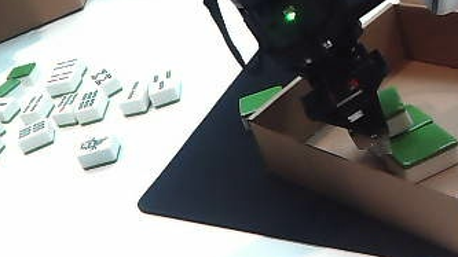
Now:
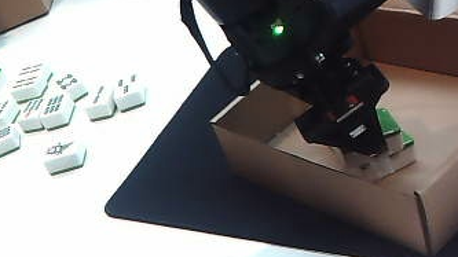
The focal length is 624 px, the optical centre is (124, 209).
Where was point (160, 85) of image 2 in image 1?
[193, 83]
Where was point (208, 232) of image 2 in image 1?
[241, 230]
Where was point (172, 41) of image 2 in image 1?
[205, 39]
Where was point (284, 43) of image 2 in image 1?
moved
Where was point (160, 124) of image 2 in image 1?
[194, 122]
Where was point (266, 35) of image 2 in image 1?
moved
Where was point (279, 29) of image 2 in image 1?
moved
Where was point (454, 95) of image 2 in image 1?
out of view
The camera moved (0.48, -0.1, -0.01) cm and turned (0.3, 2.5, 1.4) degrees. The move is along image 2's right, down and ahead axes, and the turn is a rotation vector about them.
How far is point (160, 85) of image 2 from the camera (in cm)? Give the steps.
In image 1: (193, 83)
Lens distortion: small
Without the rotation = (193, 83) rotated by (-0.3, -2.5, -1.4) degrees = (162, 86)
Parallax in x = 162 - 160 = 2 px, too small to triangulate
Depth by eye ≈ 75.6 cm
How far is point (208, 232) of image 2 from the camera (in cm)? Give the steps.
In image 1: (241, 230)
Lens distortion: small
Without the rotation = (241, 230) rotated by (-0.3, -2.5, -1.4) degrees = (214, 231)
Parallax in x = 214 - 208 = 6 px, too small to triangulate
Depth by eye ≈ 53.7 cm
